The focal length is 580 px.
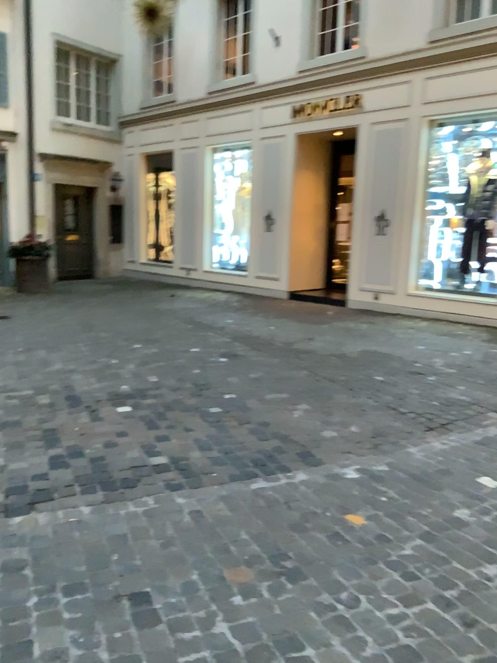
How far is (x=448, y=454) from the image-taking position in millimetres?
3440

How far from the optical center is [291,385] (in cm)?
471

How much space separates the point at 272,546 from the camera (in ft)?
7.87

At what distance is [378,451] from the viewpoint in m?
3.48

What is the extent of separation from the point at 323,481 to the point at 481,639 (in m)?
1.26

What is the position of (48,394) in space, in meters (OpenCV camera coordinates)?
(-1.48, 0.47, 4.33)

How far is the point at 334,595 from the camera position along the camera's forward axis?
6.81ft

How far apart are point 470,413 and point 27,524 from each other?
3.07 meters

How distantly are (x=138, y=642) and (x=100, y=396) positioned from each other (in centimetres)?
265

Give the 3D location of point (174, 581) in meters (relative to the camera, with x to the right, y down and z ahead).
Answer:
(-0.27, 0.92, 2.14)

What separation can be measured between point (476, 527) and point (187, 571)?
4.21 ft

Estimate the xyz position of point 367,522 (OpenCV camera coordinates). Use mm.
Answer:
(533, 856, 2615)

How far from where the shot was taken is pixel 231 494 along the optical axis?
288cm

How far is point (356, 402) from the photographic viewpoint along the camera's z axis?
14.4ft

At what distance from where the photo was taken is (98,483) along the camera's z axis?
2954 millimetres

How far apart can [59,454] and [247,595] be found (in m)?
1.65

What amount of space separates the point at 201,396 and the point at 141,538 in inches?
78.1

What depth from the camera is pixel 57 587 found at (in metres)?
2.10
